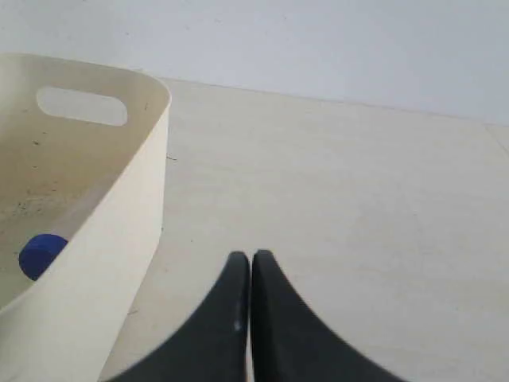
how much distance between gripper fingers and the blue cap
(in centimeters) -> Roughly 19.1cm.
